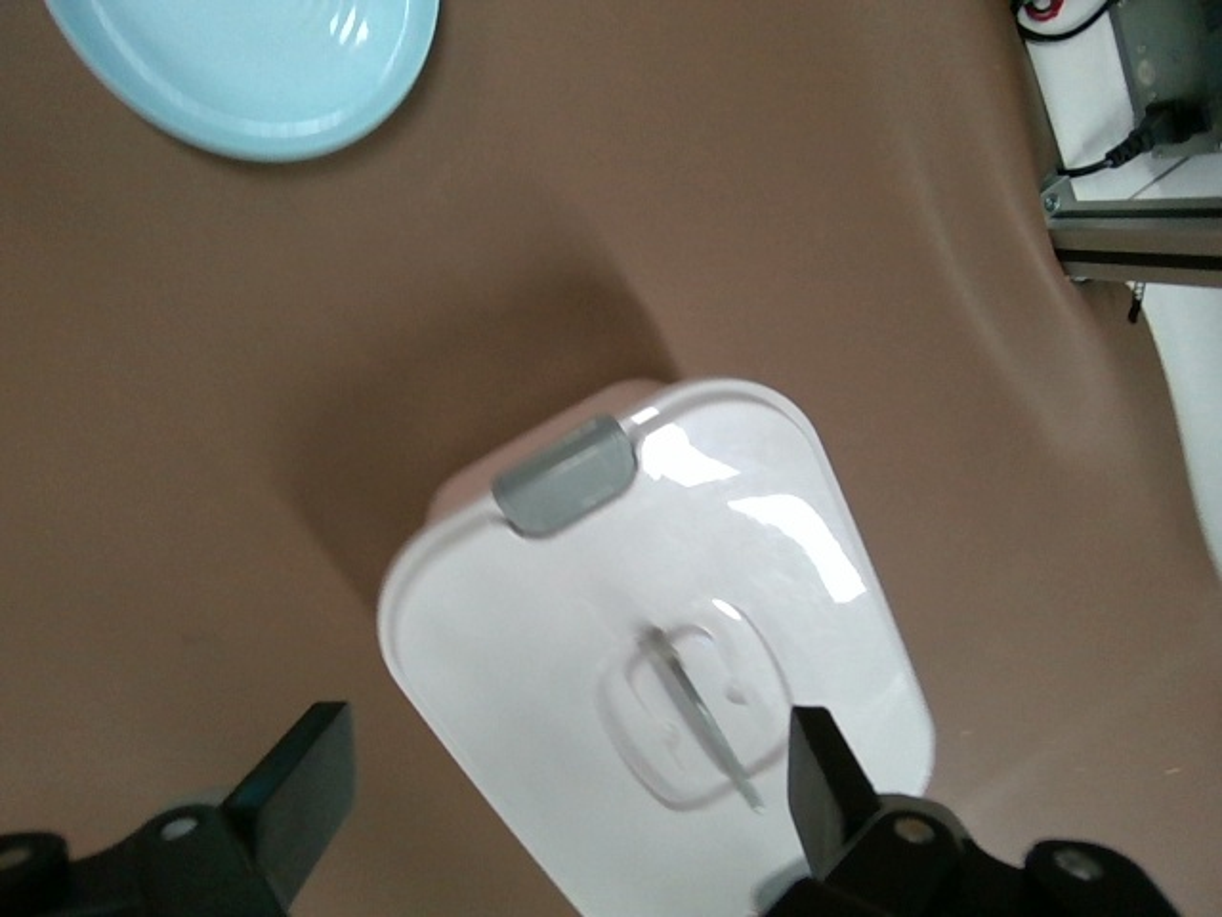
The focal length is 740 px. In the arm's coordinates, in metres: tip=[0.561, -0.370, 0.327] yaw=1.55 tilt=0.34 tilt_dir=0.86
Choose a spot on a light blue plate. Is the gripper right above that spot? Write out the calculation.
Light blue plate: at (273, 81)
Where the gripper would land: (484, 488)
Offset right in the image ≈ -0.082 m
Offset up in the image ≈ 0.190 m
Image right, in the arm's axes = (cos(yaw), sin(yaw)) = (cos(1.55), sin(1.55)) = (0.021, 1.000)
Image up, in the arm's axes = (-sin(yaw), cos(yaw)) = (-1.000, 0.021)
Move = offset right * image right + offset up * image up = -0.082 * (0.021, 1.000) + 0.190 * (-1.000, 0.021) = (-0.192, -0.078) m
New position = tip + move = (0.561, -0.370) + (-0.192, -0.078) = (0.369, -0.448) m
Distance to move = sqrt((-0.192)^2 + (-0.078)^2) = 0.207 m
Lined up (within 0.02 m)? 0.207 >= 0.02, so no
